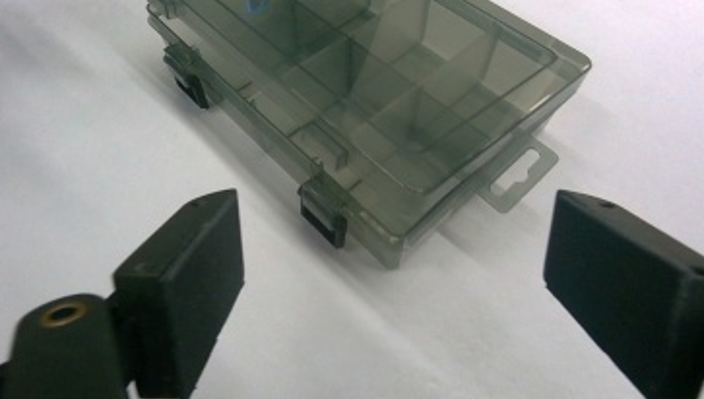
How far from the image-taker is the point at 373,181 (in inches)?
6.74

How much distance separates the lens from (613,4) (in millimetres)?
292

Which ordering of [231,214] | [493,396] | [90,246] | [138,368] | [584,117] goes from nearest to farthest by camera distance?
1. [138,368]
2. [231,214]
3. [493,396]
4. [90,246]
5. [584,117]

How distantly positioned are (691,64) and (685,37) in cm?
2.6

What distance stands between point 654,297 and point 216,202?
0.085m

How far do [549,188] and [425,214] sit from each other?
8.6cm

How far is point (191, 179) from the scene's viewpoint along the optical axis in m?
0.220

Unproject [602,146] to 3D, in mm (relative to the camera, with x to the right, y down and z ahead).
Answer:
(138, -29, 230)

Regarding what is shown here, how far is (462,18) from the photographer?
0.746ft

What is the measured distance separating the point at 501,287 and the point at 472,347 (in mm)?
31

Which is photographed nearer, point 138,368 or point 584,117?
point 138,368

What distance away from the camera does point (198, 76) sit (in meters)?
0.223

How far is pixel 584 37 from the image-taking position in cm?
27.5

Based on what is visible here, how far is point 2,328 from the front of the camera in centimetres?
18.3

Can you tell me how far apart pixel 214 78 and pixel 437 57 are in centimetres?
13.2

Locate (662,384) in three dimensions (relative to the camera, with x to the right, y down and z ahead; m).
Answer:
(0.052, 0.031, 0.070)

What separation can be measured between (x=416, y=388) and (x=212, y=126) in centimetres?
17.1

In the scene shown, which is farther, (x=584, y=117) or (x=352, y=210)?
(x=584, y=117)

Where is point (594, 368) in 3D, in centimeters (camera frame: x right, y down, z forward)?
(10.1, 7.0, 17.3)

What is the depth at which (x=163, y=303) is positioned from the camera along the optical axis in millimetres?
66

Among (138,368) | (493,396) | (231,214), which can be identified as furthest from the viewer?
(493,396)

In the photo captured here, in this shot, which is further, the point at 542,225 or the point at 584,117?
the point at 584,117

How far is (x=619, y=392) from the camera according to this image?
0.555 ft
